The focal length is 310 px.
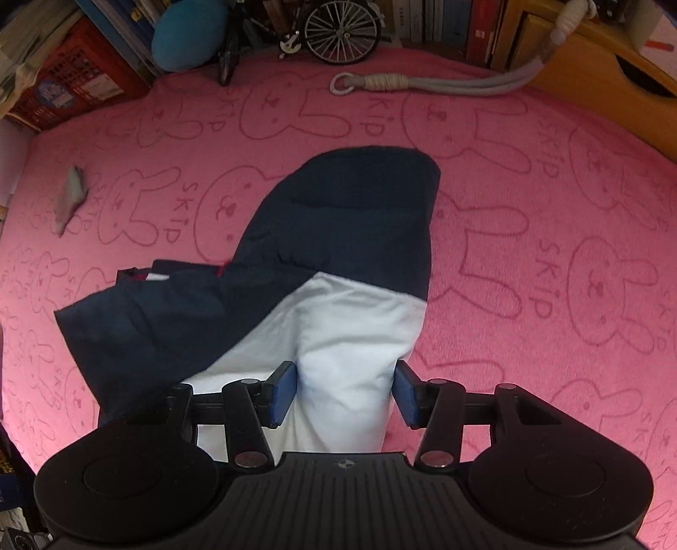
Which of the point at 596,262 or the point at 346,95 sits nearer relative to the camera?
the point at 596,262

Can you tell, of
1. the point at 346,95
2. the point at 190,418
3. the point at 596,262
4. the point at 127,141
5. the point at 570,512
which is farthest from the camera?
the point at 127,141

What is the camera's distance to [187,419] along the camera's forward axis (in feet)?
0.24

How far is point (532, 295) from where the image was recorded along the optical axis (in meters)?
0.27

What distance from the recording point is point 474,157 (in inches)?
11.32

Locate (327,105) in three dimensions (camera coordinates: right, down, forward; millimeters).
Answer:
(-21, -212, 317)

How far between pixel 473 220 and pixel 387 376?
208 mm

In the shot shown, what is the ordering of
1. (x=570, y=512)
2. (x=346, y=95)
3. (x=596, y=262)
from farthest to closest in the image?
(x=346, y=95) → (x=596, y=262) → (x=570, y=512)

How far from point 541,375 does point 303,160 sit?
0.33 metres

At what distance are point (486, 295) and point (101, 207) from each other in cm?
51.1

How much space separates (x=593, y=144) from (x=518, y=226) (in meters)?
0.17

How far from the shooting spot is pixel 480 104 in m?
0.29

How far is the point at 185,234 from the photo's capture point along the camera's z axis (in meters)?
0.32

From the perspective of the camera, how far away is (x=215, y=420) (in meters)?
0.08

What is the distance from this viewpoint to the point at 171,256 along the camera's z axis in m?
0.32

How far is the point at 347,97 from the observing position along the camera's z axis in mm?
315

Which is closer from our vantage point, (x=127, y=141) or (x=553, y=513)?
(x=553, y=513)

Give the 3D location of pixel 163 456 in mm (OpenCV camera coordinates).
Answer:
(-38, 35, 52)

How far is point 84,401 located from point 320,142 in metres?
0.45

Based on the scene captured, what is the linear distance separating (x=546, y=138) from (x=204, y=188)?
39.7cm

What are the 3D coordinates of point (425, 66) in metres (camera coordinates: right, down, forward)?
(0.092, -0.261, 0.293)

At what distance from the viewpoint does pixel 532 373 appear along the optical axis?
0.26m

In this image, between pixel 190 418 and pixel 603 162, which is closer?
pixel 190 418
